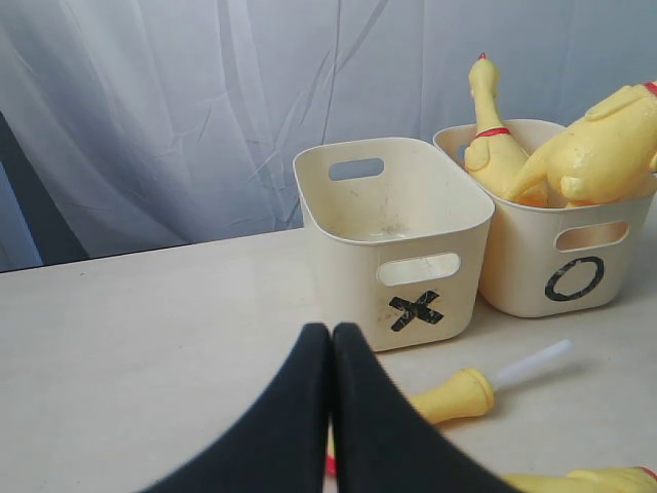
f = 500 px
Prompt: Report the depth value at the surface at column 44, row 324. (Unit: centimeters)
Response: Estimated at 59.3 cm.

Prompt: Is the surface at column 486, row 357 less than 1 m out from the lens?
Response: yes

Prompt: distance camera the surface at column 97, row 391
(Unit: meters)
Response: The surface at column 97, row 391 sits about 0.499 m away.

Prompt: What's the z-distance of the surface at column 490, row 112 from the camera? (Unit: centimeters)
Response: That's 64.9 cm.

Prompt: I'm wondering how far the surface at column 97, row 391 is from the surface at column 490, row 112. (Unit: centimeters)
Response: Somewhere around 55.2 cm.

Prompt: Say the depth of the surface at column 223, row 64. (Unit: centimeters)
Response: It's about 76.6 cm away.

